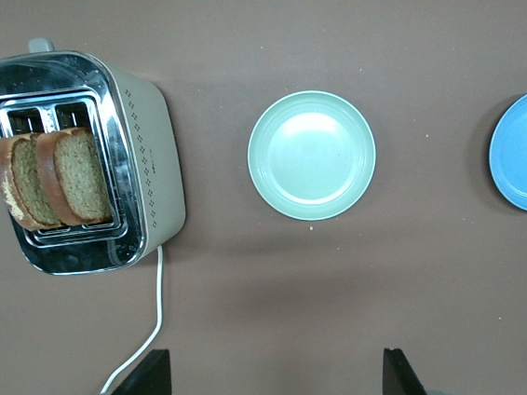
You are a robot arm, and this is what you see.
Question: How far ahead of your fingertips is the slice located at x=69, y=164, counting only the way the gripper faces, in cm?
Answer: 22.0 cm along the approach axis.

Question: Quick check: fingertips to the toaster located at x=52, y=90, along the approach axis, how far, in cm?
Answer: The toaster located at x=52, y=90 is 23.6 cm ahead.

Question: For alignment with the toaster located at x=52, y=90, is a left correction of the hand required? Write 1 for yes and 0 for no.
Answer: 1

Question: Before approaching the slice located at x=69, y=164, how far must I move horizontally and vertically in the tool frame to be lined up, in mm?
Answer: To line the gripper up with the slice located at x=69, y=164 in its own frame, it should move 233 mm left and 102 mm up.

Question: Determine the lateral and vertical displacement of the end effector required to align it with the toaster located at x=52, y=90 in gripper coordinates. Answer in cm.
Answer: Move the gripper 25.7 cm left and 18.1 cm up.

